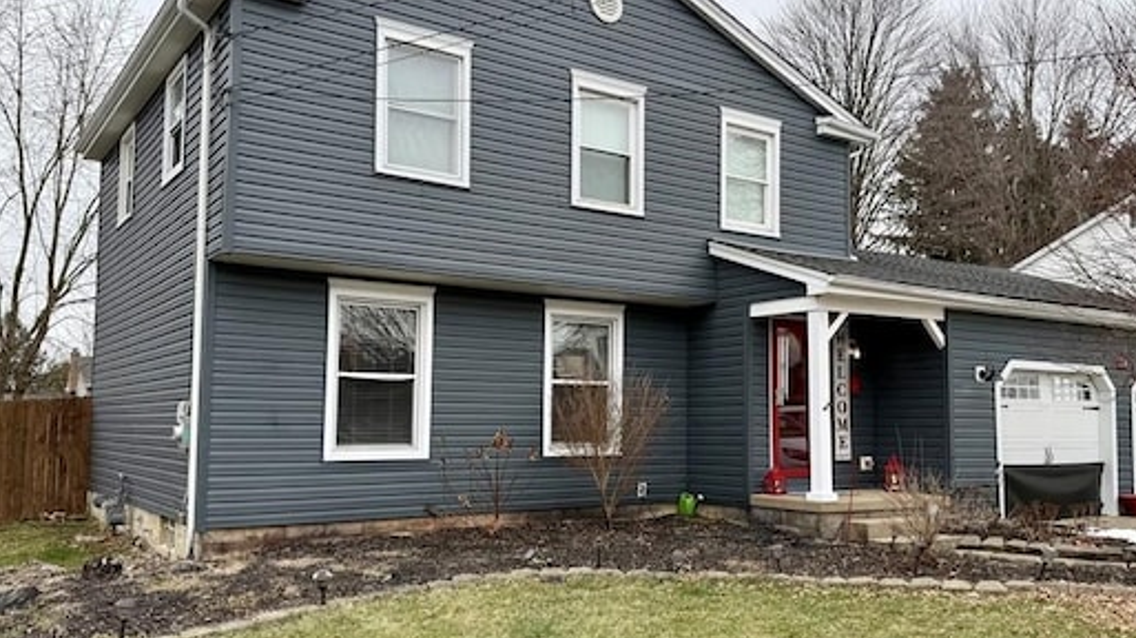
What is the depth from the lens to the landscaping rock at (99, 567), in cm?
835.2
